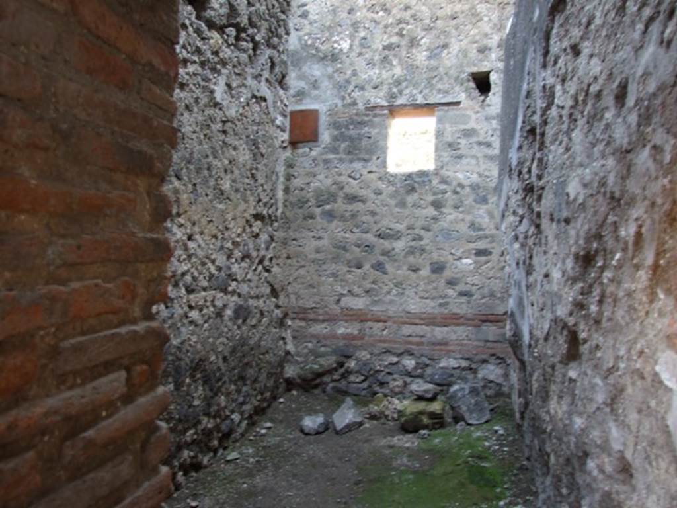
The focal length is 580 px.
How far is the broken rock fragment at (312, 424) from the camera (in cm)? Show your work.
Endpoints: (299, 424), (329, 424)
Physical span ≈ 22.6 cm
Span in pixels = 329 - 299 = 30 px
Distance = focal length * physical span / span in pixels = 580 * 22.6 / 30 = 436.9 cm
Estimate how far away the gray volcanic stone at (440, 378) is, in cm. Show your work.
Endpoints: (426, 374), (454, 380)
Physical span ≈ 24.5 cm
Span in pixels = sqrt((454 - 426)^2 + (380 - 374)^2) = 29 px
Distance = focal length * physical span / span in pixels = 580 * 24.5 / 29 = 490.0 cm
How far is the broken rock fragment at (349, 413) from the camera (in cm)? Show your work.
Endpoints: (332, 427), (359, 409)
Physical span ≈ 24.9 cm
Span in pixels = sqrt((359 - 332)^2 + (427 - 409)^2) = 32 px
Distance = focal length * physical span / span in pixels = 580 * 24.9 / 32 = 451.3 cm
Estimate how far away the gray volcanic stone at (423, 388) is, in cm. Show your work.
Endpoints: (408, 386), (440, 394)
Physical span ≈ 26.9 cm
Span in pixels = sqrt((440 - 408)^2 + (394 - 386)^2) = 33 px
Distance = focal length * physical span / span in pixels = 580 * 26.9 / 33 = 472.8 cm
